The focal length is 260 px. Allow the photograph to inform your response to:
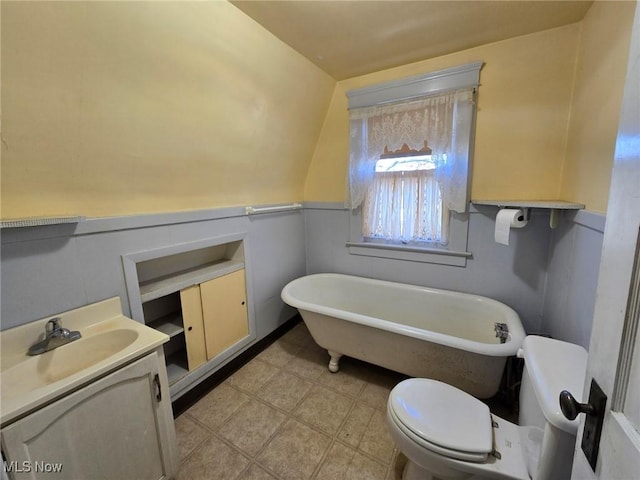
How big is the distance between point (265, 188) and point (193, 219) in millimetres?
766

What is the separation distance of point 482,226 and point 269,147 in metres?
1.84

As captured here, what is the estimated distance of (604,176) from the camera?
3.91 feet

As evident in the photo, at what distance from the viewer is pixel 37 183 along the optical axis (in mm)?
1130

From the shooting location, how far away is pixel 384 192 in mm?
2369

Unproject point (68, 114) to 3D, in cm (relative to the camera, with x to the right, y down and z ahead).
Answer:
(-107, -53, 110)

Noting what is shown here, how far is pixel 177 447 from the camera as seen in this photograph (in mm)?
1334

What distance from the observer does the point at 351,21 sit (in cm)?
151

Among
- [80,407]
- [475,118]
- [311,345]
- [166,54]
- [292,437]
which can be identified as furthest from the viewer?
[311,345]

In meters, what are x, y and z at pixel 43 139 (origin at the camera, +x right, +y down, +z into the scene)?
(-1.15, -0.42, 1.07)

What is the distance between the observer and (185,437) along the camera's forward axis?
5.08ft

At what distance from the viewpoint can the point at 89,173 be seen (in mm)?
1266

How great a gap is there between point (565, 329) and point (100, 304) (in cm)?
255

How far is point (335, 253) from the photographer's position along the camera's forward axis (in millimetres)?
2771

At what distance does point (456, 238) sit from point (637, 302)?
181 centimetres

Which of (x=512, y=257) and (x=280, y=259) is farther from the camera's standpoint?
(x=280, y=259)

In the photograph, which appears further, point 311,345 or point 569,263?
point 311,345

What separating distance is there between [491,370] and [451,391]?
0.43m

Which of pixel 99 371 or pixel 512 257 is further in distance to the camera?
pixel 512 257

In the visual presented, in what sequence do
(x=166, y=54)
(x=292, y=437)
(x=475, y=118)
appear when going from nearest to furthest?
(x=166, y=54)
(x=292, y=437)
(x=475, y=118)

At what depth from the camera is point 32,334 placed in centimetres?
114

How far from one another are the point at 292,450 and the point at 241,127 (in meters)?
2.05

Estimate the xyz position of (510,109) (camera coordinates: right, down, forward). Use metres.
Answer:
(1.37, -0.94, 1.85)
